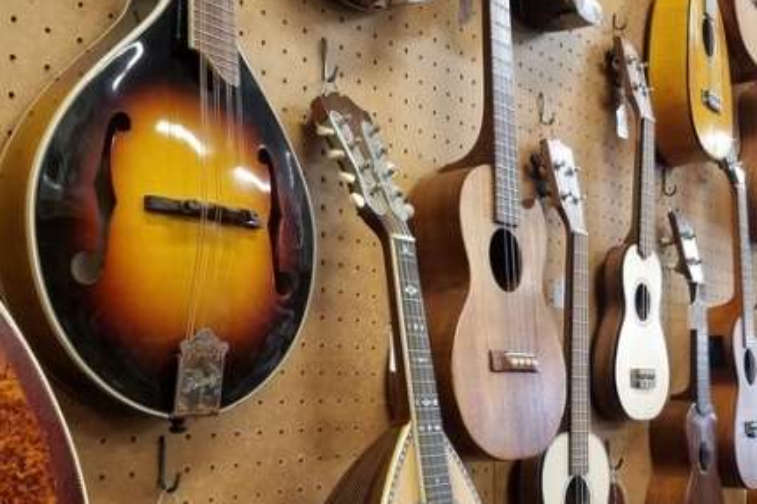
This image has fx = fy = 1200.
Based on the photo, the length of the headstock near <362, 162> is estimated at 154 mm.
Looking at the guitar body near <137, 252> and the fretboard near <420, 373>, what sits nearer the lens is the guitar body.
